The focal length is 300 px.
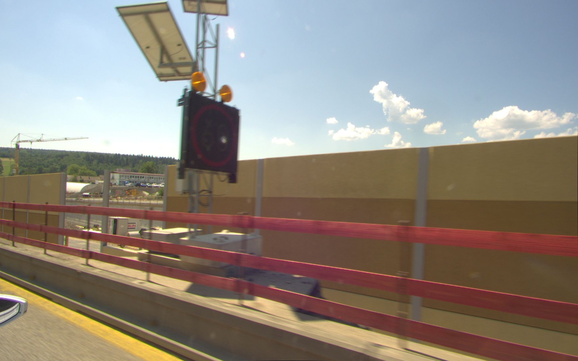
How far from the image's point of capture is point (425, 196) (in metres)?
7.18

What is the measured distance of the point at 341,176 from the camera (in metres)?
8.35

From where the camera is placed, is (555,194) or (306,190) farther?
(306,190)

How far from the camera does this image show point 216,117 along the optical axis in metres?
5.80

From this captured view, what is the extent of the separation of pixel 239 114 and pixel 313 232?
4112 millimetres

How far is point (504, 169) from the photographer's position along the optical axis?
6.38 metres

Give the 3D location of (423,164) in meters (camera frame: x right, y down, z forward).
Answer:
(3.28, -0.52, 7.24)

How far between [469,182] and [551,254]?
1963 millimetres

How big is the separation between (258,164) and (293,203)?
1.86 meters

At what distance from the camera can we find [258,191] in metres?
9.92

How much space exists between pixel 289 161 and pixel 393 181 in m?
3.23

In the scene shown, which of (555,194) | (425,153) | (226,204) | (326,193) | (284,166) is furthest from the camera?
(226,204)

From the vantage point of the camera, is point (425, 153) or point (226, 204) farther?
point (226, 204)

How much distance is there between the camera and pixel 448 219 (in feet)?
22.6

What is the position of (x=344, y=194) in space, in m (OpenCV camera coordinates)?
(1.55, 0.22, 8.27)

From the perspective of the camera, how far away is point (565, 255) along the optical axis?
19.0 feet

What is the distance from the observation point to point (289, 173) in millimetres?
9283

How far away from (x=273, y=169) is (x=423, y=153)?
176 inches

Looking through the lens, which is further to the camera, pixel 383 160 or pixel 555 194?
pixel 383 160

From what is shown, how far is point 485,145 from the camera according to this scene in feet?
21.5

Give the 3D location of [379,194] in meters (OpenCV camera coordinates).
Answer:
(2.36, 0.21, 7.75)

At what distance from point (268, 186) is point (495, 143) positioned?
6.21 meters

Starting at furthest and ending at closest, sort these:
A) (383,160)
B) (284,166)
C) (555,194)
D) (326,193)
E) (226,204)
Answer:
1. (226,204)
2. (284,166)
3. (326,193)
4. (383,160)
5. (555,194)
